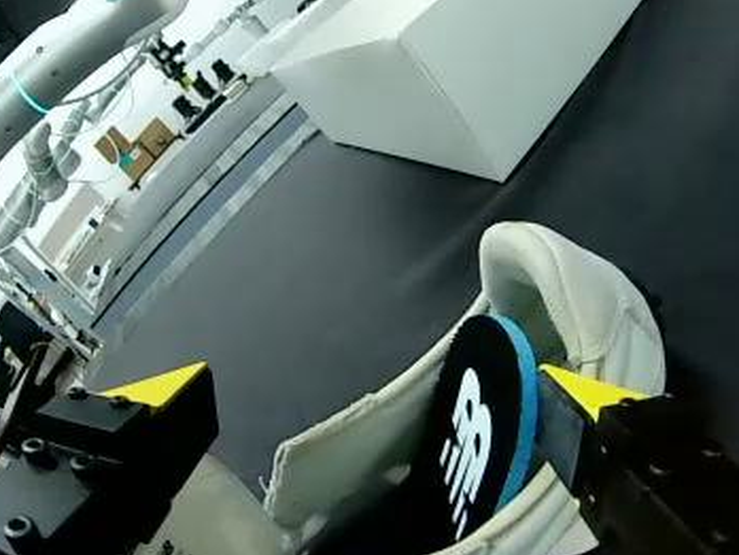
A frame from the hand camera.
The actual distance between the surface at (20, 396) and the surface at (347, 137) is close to 1.78m.
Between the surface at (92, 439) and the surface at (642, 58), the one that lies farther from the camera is the surface at (642, 58).
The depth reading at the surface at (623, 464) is 0.07m.
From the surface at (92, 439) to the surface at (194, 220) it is 1.00m.
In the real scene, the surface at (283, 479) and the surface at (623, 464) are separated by 0.11m, point to point.
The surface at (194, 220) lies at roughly 0.99m from the camera.
